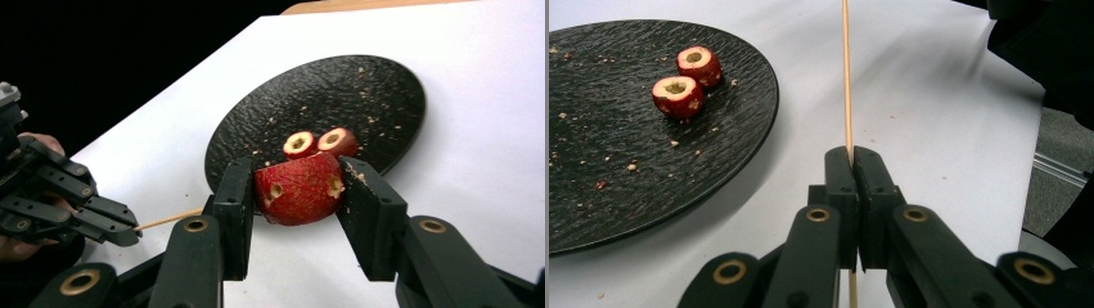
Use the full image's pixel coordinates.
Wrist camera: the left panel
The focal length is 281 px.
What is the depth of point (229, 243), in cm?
7.2
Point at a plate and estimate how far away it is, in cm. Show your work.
Pixel: (360, 96)
Edges: (216, 130), (425, 107)
Apparent size = sqrt((425 - 216)^2 + (130 - 107)^2) = 210 px
Real size: about 20.6 cm
Distance = focal length * real size / apparent size = 281 * 20.6 / 210 = 27.6 cm
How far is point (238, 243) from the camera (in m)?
0.072
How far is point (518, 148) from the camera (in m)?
0.179
